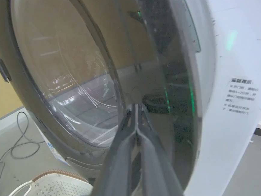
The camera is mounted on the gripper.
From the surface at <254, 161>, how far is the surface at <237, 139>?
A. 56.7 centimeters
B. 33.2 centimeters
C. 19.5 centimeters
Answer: A
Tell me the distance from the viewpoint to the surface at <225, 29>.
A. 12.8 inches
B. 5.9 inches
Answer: B
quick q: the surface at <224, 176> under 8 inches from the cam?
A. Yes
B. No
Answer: B
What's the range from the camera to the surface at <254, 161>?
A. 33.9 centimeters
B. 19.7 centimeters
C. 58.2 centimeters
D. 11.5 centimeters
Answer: C
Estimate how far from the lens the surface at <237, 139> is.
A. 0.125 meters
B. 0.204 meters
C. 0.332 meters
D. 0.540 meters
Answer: B
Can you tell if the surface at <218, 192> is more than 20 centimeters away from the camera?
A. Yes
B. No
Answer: A
